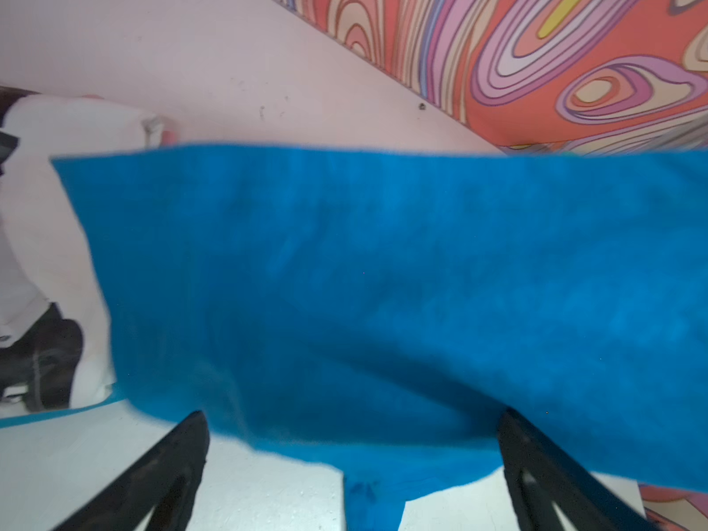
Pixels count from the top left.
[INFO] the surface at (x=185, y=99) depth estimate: 12.8 inches
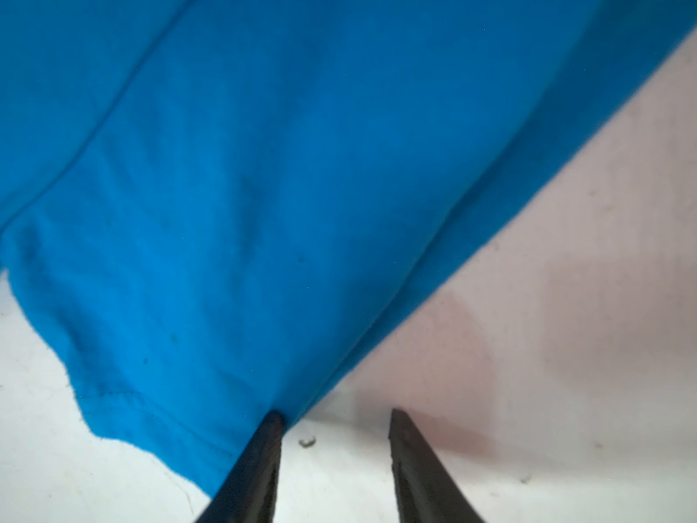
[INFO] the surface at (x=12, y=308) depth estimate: 4.0 inches
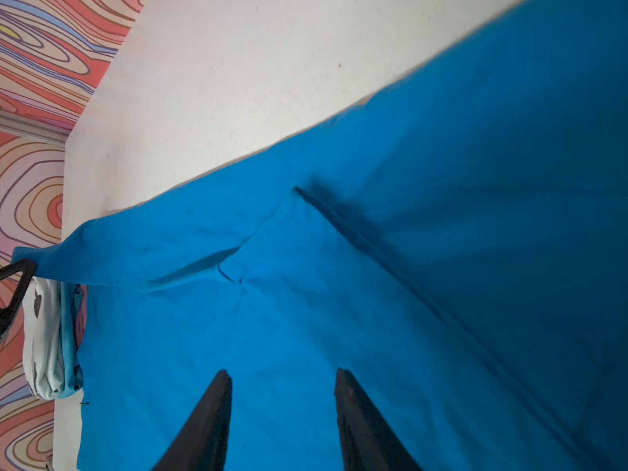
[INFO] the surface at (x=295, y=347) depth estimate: 6.2 inches
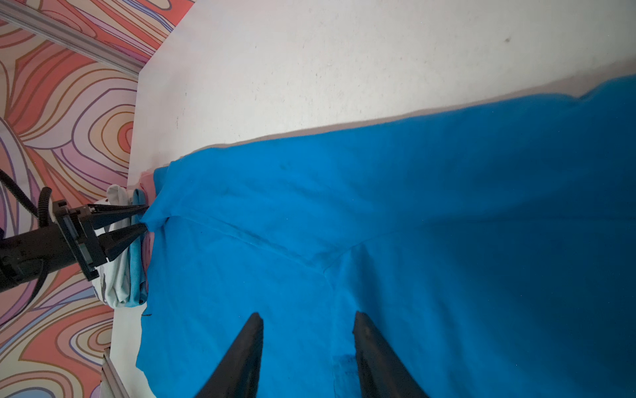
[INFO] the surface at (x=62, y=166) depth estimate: 21.3 inches
